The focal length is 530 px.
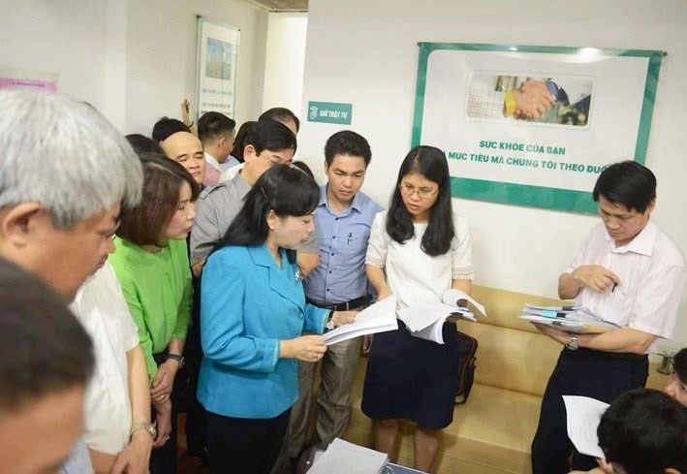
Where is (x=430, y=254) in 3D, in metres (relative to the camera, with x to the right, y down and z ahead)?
(0.37, 0.07, 2.23)

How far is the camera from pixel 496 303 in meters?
3.05

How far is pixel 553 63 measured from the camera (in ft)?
9.31

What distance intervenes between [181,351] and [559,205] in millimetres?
2146

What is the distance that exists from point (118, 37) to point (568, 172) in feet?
9.63

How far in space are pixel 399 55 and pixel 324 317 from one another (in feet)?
6.13

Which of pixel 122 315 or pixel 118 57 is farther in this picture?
pixel 118 57

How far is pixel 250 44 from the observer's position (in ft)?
16.4

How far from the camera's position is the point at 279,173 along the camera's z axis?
5.53ft

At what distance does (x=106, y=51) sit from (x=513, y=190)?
278cm

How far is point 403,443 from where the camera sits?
8.63 ft

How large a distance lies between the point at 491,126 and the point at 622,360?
154cm

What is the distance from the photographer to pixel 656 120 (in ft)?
8.98

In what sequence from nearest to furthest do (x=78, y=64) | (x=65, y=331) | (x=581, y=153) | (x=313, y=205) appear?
(x=65, y=331) → (x=313, y=205) → (x=581, y=153) → (x=78, y=64)

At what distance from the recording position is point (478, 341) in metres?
3.02

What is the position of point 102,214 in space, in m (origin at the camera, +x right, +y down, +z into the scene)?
(-0.33, -0.03, 0.73)

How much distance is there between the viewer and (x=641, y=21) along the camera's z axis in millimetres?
2707

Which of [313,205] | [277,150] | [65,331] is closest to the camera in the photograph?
[65,331]

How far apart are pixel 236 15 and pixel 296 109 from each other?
4.14 ft

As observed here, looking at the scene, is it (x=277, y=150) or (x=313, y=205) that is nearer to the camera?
(x=313, y=205)

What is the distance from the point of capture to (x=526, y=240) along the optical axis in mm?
3061

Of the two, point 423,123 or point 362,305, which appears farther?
point 423,123

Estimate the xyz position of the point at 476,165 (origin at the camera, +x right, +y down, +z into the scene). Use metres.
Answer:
(0.77, -0.41, 3.07)
